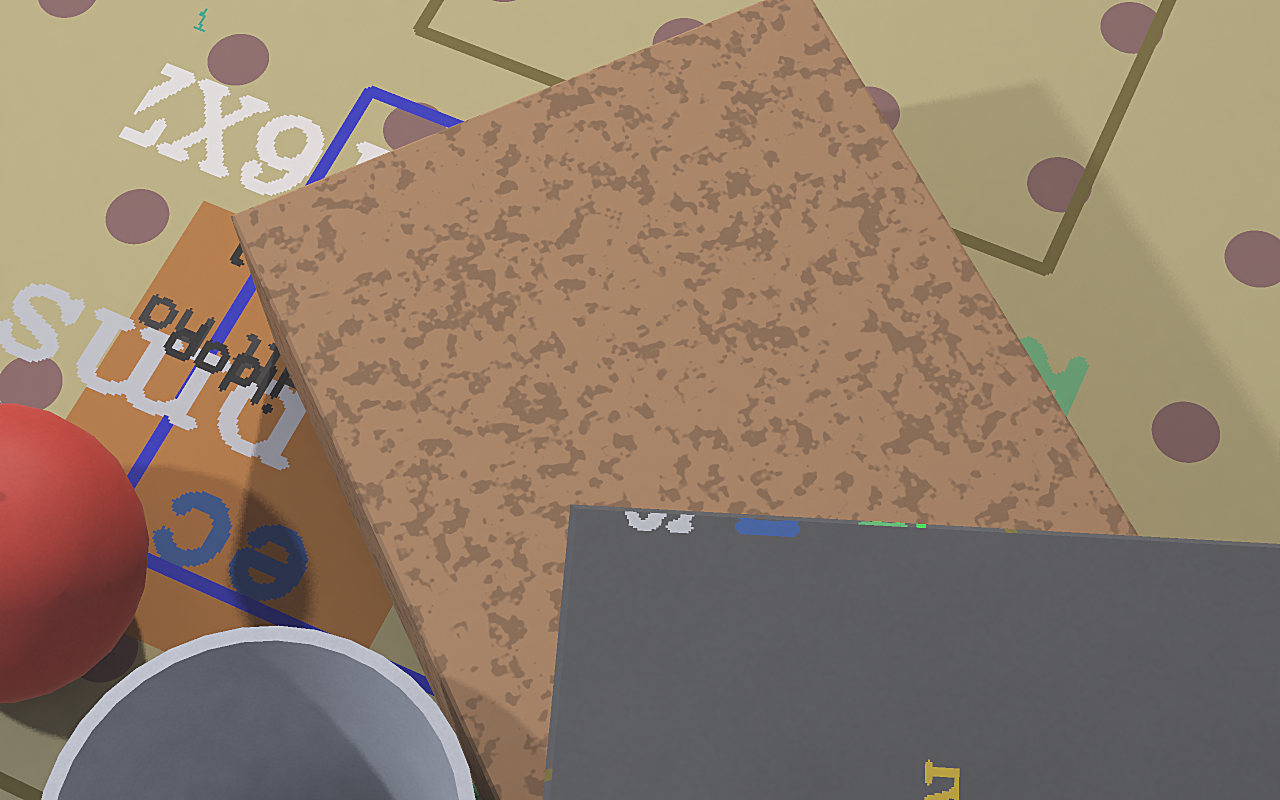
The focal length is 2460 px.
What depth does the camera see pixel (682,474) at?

50.1 centimeters

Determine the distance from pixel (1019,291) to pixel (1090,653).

34.3 centimeters

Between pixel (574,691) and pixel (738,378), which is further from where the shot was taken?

Pixel (738,378)

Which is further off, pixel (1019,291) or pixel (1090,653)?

Pixel (1019,291)

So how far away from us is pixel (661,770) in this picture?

24.6 centimeters

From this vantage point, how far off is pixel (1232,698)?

24.7 centimeters

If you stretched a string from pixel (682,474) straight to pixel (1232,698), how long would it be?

25.9 centimeters

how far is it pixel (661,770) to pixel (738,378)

26.9 centimeters

